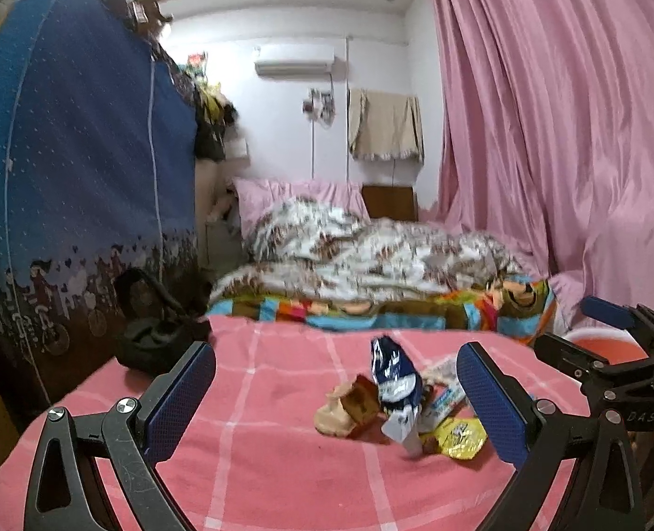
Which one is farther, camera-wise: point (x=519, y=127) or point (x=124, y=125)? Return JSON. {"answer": "point (x=519, y=127)"}
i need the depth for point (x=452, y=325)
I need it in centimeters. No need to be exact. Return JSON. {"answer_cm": 73}
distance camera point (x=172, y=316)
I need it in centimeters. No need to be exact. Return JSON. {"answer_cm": 30}
